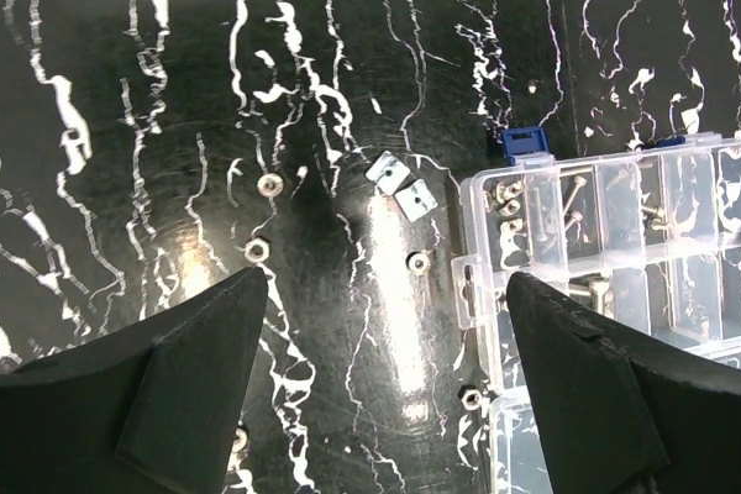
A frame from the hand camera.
Operator: Tell me the sideways offset of the blue latch at (527, 140) relative to the end effector. Round it.
Robot: Right: 0.08 metres
Operator: Tell me the sideways offset of the round nut at (269, 185) relative to the end effector. Round it.
Robot: Left: 0.07 metres
Operator: Compute the depth of the round nut at (269, 185) in camera coordinates. Round it.
Robot: 0.28 metres
